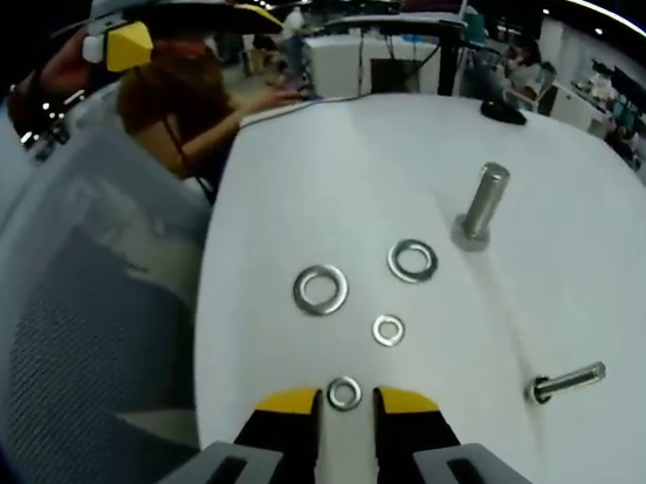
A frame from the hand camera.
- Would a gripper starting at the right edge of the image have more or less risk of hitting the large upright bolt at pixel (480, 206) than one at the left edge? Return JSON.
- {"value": "more"}
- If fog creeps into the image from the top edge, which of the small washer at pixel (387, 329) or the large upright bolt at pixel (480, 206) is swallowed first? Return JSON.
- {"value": "the large upright bolt"}
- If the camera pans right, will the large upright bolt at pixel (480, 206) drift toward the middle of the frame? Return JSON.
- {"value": "yes"}
